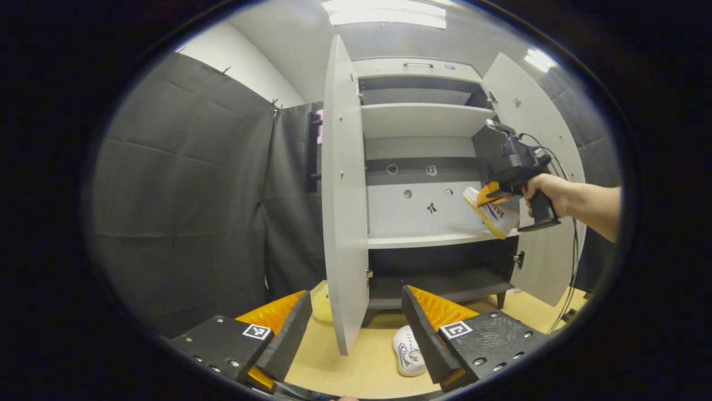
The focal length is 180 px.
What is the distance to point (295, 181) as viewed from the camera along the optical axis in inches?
35.82

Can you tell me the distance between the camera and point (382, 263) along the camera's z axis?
2.255 feet

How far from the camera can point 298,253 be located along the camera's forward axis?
0.861m

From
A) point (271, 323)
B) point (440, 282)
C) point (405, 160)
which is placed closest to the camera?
point (271, 323)

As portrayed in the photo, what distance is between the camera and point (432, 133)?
0.691 meters

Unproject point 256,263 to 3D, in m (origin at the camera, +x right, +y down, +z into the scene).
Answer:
(-0.568, 0.398, 0.853)

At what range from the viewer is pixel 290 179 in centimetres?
91.6

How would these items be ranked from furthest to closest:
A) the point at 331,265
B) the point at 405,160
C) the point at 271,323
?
the point at 405,160 → the point at 331,265 → the point at 271,323

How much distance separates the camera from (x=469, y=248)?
1.984 ft

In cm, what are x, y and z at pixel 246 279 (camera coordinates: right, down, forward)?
(-62.6, 50.4, 79.2)

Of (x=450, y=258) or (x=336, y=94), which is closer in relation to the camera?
(x=336, y=94)

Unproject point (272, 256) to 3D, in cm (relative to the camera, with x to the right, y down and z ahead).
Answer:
(-46.8, 34.9, 88.5)

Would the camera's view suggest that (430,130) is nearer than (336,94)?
No

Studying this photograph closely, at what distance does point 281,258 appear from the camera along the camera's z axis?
875 millimetres

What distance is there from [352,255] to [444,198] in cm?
54.4

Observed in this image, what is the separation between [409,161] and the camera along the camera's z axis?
2.352 feet

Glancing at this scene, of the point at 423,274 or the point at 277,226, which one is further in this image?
the point at 277,226

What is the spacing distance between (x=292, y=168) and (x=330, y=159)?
2.583 ft

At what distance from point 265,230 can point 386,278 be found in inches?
27.87

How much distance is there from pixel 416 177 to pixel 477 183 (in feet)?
0.907

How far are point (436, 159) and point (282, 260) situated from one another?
0.958 metres

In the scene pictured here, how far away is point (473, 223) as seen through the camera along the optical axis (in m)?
0.623

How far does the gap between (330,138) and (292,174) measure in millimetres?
770
